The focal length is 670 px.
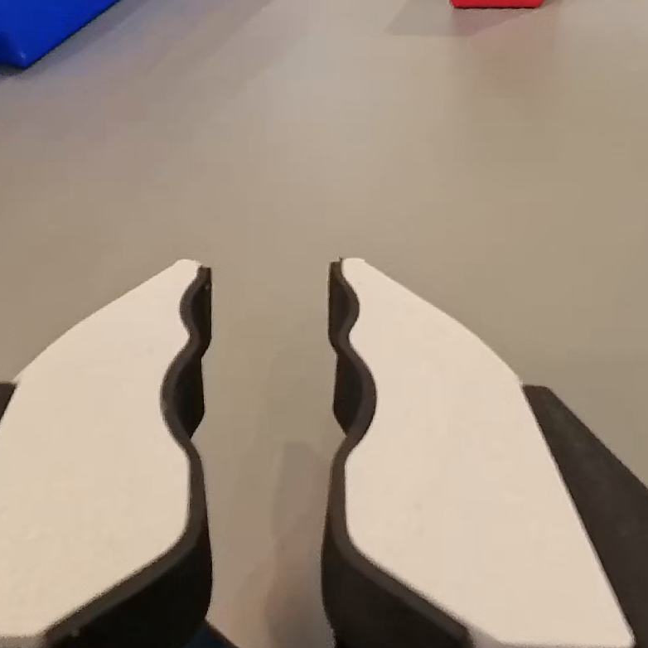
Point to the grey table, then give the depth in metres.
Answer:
(339,142), 0.264 metres

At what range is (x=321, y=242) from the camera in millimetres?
229

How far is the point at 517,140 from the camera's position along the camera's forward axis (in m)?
0.24

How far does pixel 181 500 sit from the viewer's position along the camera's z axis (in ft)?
0.25

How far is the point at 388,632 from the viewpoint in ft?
0.23

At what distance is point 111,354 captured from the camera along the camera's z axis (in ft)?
0.32

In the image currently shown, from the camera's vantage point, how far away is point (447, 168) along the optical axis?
24.1 centimetres
